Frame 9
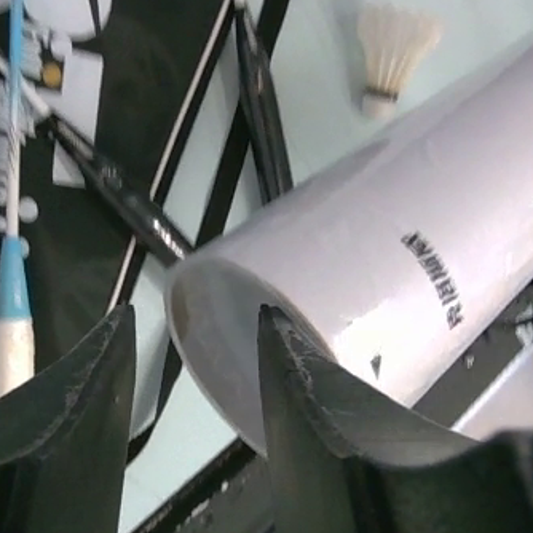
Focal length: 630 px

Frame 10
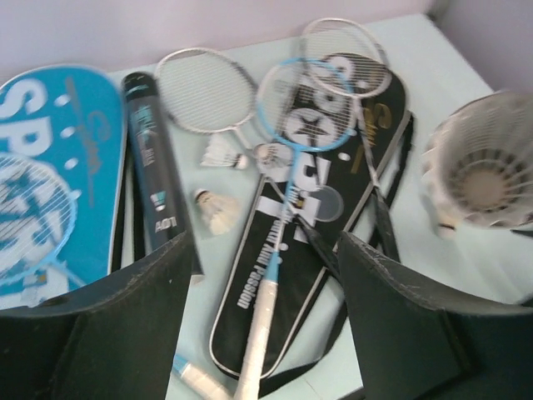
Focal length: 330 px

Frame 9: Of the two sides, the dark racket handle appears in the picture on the left.
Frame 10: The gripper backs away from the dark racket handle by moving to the left.
